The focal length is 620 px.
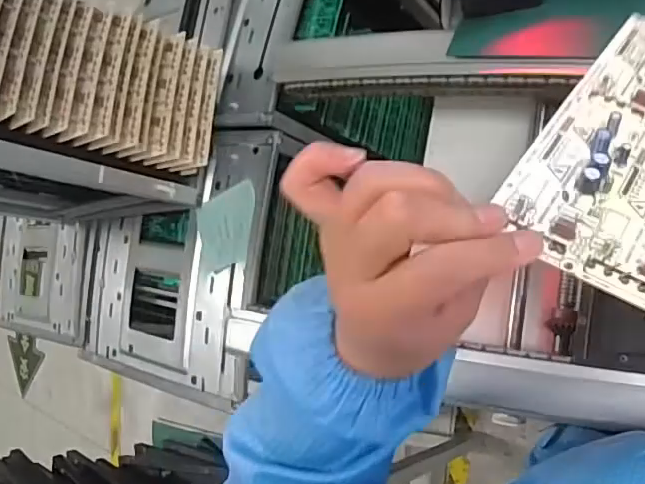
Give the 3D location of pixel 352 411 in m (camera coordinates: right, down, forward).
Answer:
(0.013, 0.089, 0.320)

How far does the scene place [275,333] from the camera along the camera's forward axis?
0.351 m

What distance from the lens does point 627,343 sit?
16.55 inches

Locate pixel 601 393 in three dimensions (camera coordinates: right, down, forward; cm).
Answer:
(21.6, 12.2, 44.0)

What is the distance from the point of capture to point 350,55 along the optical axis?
609mm

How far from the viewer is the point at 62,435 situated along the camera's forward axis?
2.221 metres

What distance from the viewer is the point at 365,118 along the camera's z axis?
2.980ft

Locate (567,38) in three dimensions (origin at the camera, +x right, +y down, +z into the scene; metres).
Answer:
(0.205, -0.182, 0.489)

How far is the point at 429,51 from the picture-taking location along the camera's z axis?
557 millimetres

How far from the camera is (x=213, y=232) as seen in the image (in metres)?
0.755

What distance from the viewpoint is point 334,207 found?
27.7cm

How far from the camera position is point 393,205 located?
0.239 meters
